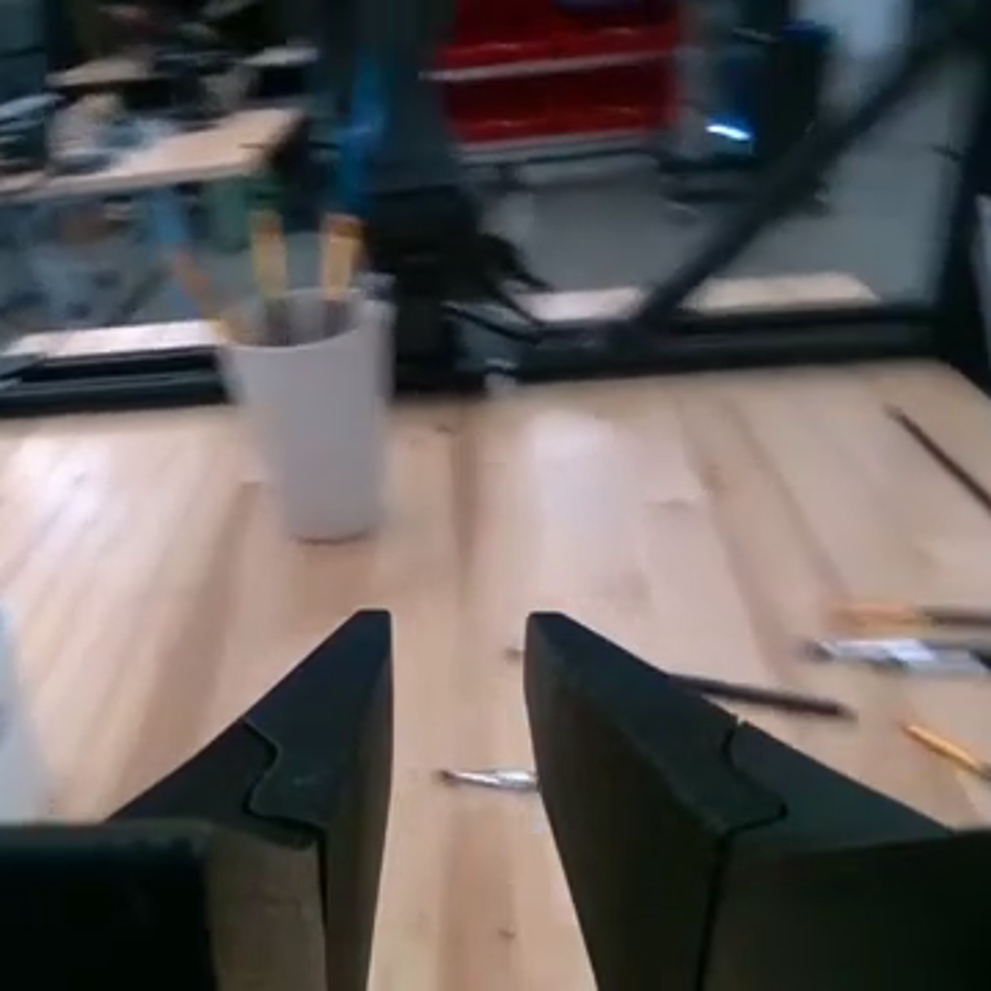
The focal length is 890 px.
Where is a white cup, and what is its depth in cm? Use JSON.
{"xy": [309, 386], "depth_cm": 43.4}
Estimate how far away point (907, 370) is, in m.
0.600
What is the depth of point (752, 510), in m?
0.480
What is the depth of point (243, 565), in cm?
48.7
